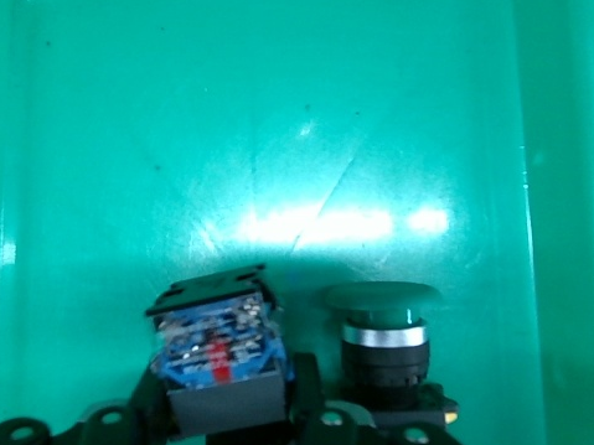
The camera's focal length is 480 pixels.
- Tell me how far into the scene the spot at pixel (169, 87) sits, measured from the camera. No need to be exact.
- roughly 20 cm
- Tell me how far into the scene the green-capped button at pixel (383, 330) sits, measured from the camera. No need to be exact.
- roughly 16 cm
- Tell me how far into the scene the spot at pixel (537, 224) sits, measured from the camera. No need to be exact.
- roughly 19 cm
